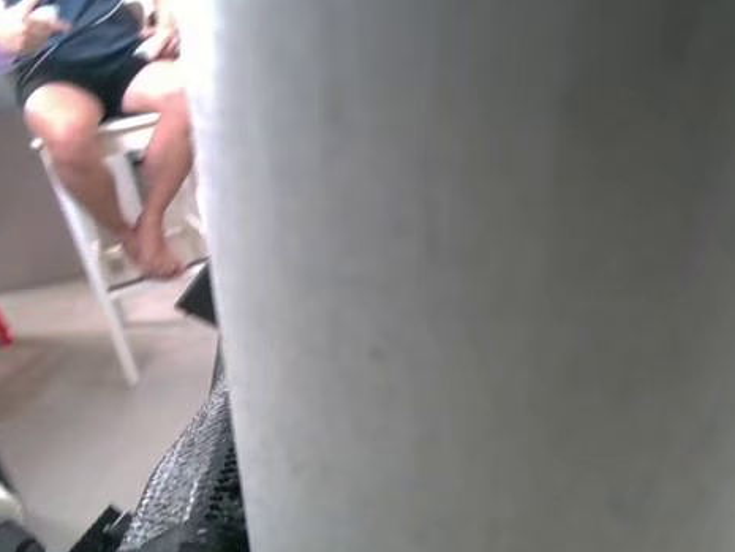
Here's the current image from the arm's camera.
**Find the depth of the point at (734, 451). Measure in inches.**
2.2 inches

**Compute the norm of the vector from the point at (734, 451) to the point at (204, 497). Measure in inches.**
1.9 inches

**Distance of the point at (569, 18) from the lens in inches?**
1.6 inches

**How far does the point at (342, 130) lie from the point of view of this shot in inches?**
1.8 inches

**Are the camera and the point at (672, 415) separated by more than 5 inches?**
No

**Checking: how far is the point at (555, 146) from the point at (327, 130) in inches?**
0.6 inches

**does the camera sit more than 3.5 inches from the point at (327, 130)**
No

**camera to the point at (555, 146) distance pls
Measure in inches.**
1.7 inches

